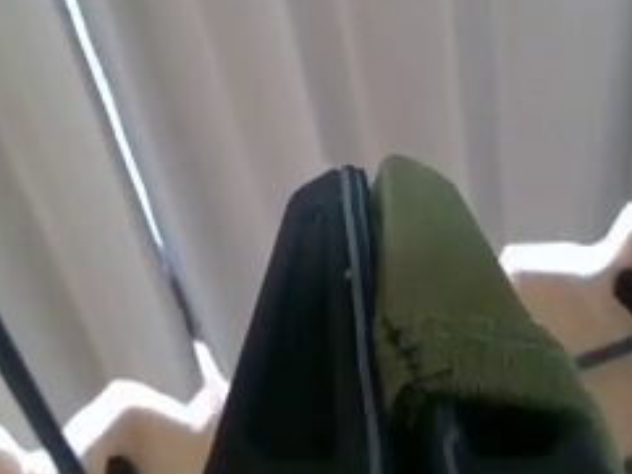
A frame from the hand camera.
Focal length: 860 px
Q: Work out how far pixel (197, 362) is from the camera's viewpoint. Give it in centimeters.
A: 116.1 cm.
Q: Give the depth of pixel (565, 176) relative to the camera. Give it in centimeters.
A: 117.2 cm.
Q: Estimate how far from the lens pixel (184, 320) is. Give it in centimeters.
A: 110.8 cm.
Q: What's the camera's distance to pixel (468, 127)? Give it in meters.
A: 1.056 m.
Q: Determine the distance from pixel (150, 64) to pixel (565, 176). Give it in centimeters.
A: 58.8 cm.
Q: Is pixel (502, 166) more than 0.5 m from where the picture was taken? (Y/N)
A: Y.
